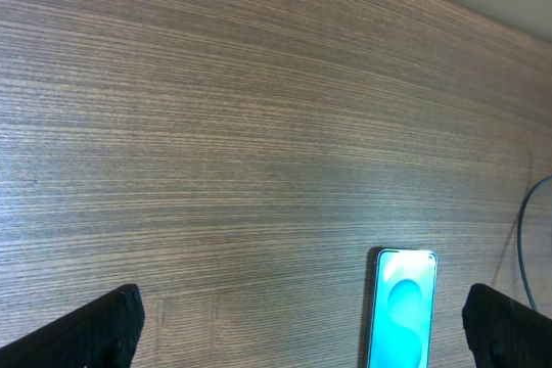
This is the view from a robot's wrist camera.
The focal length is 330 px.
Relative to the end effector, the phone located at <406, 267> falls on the right.
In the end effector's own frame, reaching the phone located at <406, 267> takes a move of 0.093 m to the right, 0.131 m down and 0.171 m forward.
